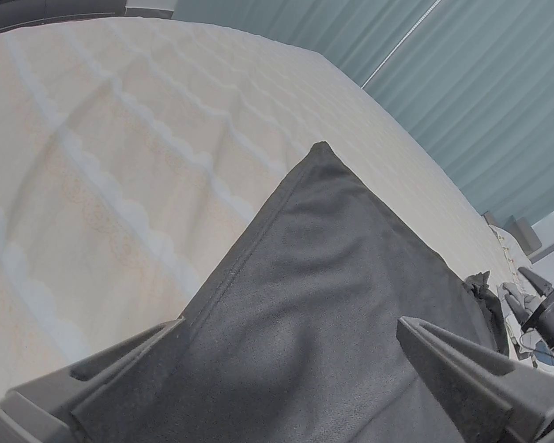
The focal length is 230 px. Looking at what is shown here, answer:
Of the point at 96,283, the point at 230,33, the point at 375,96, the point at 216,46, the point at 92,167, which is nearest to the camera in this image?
the point at 96,283

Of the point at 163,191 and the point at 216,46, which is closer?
the point at 163,191

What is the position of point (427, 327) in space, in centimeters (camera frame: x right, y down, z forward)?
(5.5, 4.0, 7.1)

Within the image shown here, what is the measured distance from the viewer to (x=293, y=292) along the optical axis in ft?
0.546

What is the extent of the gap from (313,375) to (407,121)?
5.134ft

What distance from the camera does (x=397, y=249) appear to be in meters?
0.276

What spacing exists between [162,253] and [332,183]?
0.211 meters

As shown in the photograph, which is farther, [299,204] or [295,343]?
[299,204]

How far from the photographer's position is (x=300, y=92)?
17.79 inches

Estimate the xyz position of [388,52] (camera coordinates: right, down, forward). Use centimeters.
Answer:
(66.2, -101.7, 107.8)

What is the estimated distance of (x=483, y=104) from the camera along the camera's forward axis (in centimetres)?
97.9

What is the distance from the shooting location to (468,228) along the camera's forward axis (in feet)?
2.152

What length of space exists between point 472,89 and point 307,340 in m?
1.662

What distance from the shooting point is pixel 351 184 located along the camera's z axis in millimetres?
303

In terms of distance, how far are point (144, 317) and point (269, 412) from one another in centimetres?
9.0

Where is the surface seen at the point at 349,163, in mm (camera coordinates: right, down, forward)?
(120, -97, 361)

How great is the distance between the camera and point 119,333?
0.101 metres

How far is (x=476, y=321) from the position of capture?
305 millimetres

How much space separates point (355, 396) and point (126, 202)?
21.3 cm

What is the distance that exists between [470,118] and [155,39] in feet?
5.404

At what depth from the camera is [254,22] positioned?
129.4 cm

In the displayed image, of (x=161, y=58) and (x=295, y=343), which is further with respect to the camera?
(x=161, y=58)

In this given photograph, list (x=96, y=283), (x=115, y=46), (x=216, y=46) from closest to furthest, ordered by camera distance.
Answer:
(x=96, y=283) < (x=115, y=46) < (x=216, y=46)
